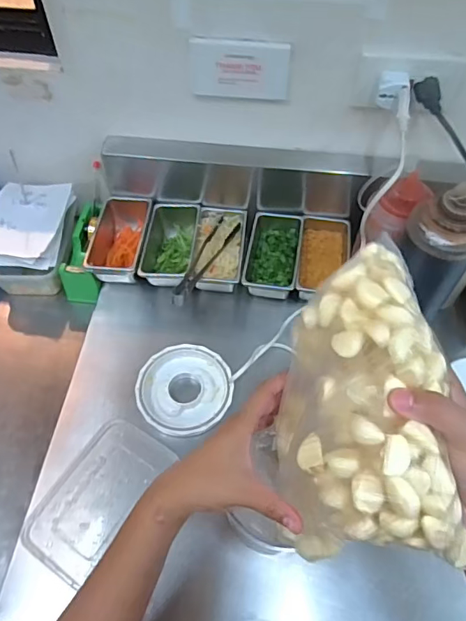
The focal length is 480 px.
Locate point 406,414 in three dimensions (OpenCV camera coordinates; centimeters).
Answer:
(10.5, 6.3, 29.3)

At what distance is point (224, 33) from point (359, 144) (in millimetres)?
229

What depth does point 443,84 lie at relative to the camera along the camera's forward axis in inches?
22.46

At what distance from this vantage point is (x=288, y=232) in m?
0.738

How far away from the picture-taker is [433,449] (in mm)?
287

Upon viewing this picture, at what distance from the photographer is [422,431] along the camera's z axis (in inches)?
11.38

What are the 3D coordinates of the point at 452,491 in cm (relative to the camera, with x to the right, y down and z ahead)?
(12.7, 10.5, 27.9)

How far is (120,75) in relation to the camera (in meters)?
0.627

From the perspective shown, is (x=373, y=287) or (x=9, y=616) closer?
(x=373, y=287)

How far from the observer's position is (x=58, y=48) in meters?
0.602

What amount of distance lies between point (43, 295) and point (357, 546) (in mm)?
566

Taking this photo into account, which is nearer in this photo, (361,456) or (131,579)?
(361,456)

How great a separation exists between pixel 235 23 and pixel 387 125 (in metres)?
0.228

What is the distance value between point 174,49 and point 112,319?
0.367 m

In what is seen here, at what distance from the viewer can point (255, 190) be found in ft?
2.467

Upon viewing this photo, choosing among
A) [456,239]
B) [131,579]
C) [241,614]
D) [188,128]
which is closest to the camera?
[131,579]

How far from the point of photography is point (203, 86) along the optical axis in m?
0.613

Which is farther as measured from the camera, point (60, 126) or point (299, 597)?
point (60, 126)

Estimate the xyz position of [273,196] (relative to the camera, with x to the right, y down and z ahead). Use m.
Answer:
(0.063, -0.177, 0.749)

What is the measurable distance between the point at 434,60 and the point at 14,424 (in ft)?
2.265

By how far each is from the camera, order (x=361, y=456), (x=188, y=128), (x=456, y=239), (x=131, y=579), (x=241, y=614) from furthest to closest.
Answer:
(x=188, y=128) > (x=241, y=614) > (x=456, y=239) > (x=131, y=579) > (x=361, y=456)

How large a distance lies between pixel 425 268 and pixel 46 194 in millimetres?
551

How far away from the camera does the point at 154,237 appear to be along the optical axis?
0.754 m
